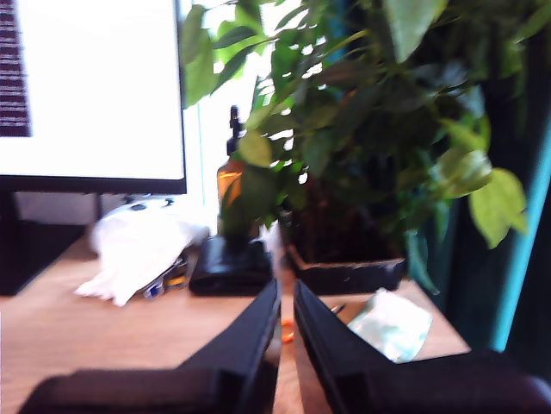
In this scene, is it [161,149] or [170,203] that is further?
[170,203]

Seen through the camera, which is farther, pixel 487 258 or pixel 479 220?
pixel 487 258

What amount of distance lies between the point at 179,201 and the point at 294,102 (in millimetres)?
267

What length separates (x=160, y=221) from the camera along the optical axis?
47.0 cm

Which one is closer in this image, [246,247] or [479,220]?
[479,220]

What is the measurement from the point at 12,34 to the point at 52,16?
0.045m

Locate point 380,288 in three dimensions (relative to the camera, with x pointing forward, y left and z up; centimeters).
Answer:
(45.4, -11.6, -9.5)

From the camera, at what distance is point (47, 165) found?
0.418m

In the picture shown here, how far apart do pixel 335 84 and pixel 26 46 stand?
0.307m

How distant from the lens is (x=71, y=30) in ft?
1.266

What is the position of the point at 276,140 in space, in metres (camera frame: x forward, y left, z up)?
(0.408, 0.004, 0.070)

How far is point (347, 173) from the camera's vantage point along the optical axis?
42.9 cm

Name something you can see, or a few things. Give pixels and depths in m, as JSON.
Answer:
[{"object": "amber bottle", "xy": [232, 176], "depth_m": 0.508}, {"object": "potted plant", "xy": [361, 128], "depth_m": 0.400}]

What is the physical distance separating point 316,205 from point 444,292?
26.2 centimetres

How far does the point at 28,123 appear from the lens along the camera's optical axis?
16.00 inches

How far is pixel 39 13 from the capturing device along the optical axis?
38.1 centimetres

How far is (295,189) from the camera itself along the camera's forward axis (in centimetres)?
43.7

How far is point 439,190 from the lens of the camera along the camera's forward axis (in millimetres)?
392
